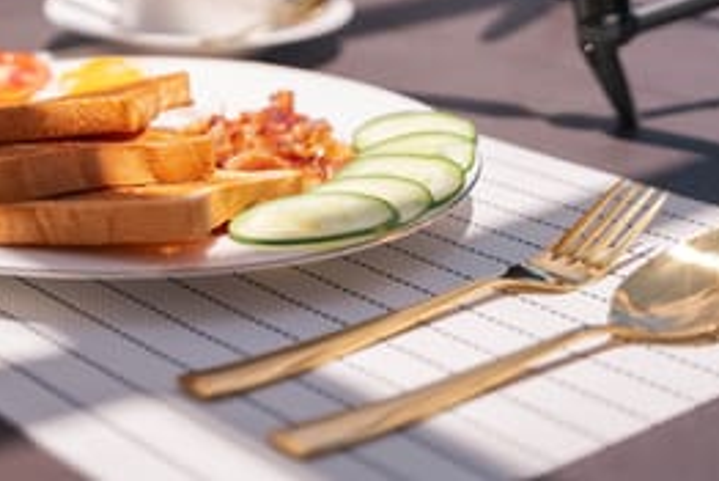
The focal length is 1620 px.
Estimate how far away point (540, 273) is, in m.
0.73
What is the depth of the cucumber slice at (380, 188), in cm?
74.2
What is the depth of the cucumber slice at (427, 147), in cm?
81.6
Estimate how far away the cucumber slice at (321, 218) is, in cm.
71.3
